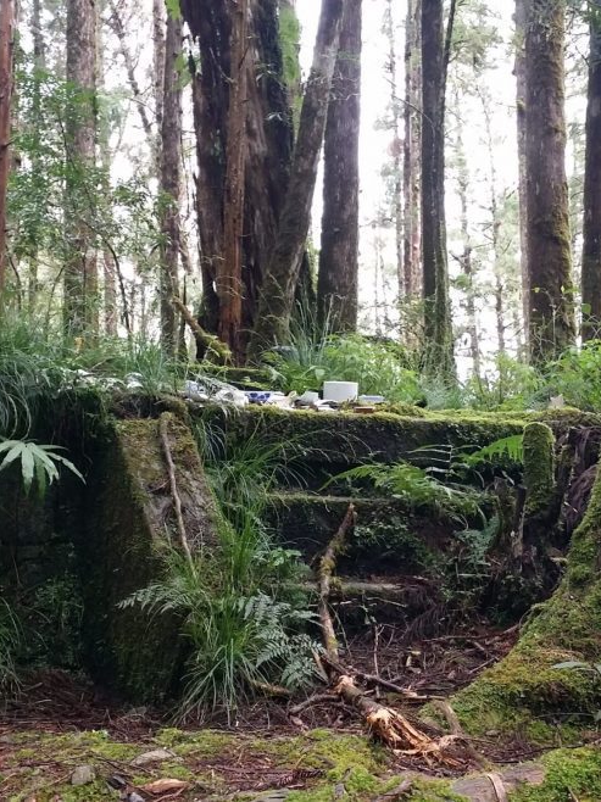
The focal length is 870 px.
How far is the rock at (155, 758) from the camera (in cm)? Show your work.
Edges: (130, 762), (173, 753)
Physical size ≈ 11.7 cm
Size in the image = √((173 - 130)² + (762 - 753)²) = 44 px
Depth = focal length × physical size / size in the image = 870 × 11.7 / 44 = 231.3 cm
